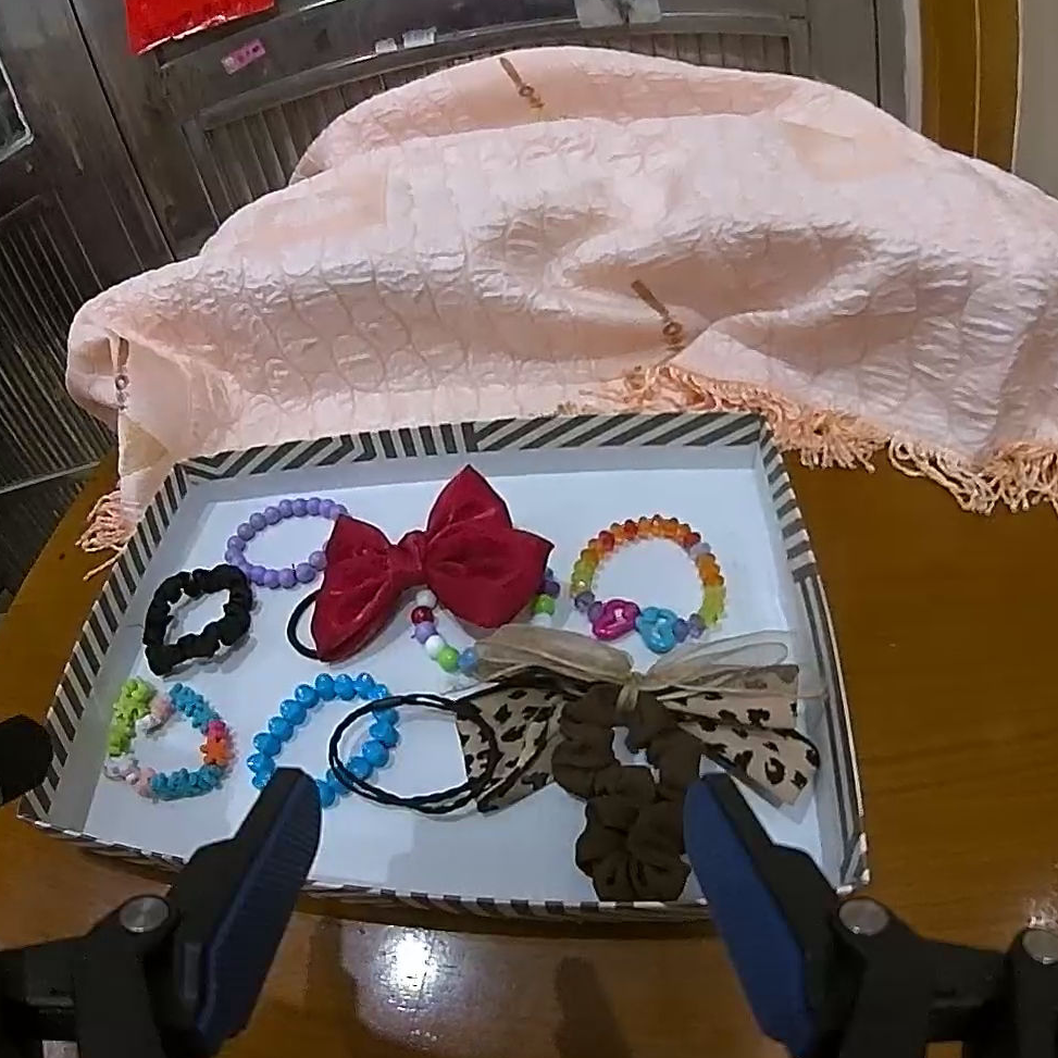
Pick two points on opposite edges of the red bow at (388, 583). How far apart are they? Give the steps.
Physical size ≈ 9.9 cm
Endpoints: (313, 614), (522, 530)
Apparent size = √((522 − 313)² + (614 − 530)²) = 225 px
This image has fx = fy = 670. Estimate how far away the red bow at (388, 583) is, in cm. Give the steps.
Distance from the camera = focal length × physical size ÷ apparent size = 670 × 9.9 ÷ 225 = 29.5 cm
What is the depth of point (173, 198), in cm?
57.3
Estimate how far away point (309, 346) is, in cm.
38.9
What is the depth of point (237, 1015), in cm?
6.8
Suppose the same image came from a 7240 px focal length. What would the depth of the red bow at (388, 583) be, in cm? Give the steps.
Distance from the camera = focal length × physical size ÷ apparent size = 7240 × 9.9 ÷ 225 = 318.6 cm
